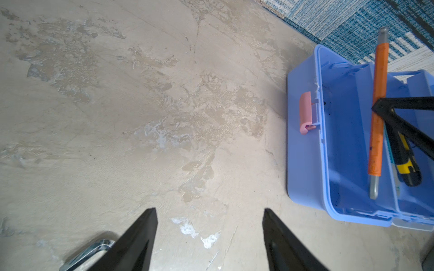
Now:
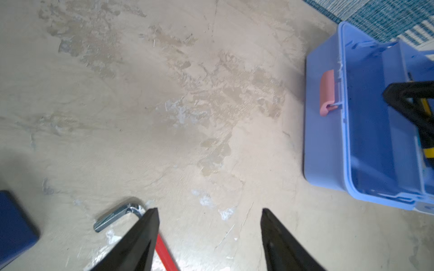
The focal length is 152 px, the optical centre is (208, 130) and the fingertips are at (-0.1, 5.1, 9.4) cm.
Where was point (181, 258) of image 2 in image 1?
out of view
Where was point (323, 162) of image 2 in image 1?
[305, 181]
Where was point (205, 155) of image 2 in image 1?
[187, 180]
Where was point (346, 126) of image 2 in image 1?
[324, 146]
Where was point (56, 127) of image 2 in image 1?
[20, 158]
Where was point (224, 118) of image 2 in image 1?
[207, 140]
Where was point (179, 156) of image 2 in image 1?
[159, 182]
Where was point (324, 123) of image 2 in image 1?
[304, 142]
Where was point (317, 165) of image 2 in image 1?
[299, 183]
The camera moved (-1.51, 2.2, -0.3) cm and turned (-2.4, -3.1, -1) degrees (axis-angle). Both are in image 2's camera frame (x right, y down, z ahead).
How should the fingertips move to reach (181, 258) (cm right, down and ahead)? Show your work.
Match in image 1: out of view, so can't triangulate
Depth by eye ≈ 18.9 cm
Right of the camera ≈ -3.4 cm
Down from the camera ≈ 14.9 cm
Offset = (right, down, depth) − fingertips = (-3.4, 14.9, 18.9) − (-0.1, 5.1, 9.4) = (-3.3, 9.8, 9.5) cm
Between the fingers? no
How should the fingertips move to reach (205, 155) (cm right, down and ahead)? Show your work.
Match in image 1: (187, 180)
Lens distortion: small, but non-square pixels can throw off triangulation
Depth by eye ≈ 22.2 cm
Right of the camera ≈ -0.4 cm
Down from the camera ≈ 3.4 cm
Offset = (right, down, depth) − fingertips = (-0.4, 3.4, 22.2) − (-0.1, 5.1, 9.4) = (-0.3, -1.7, 12.8) cm
Between the fingers? no
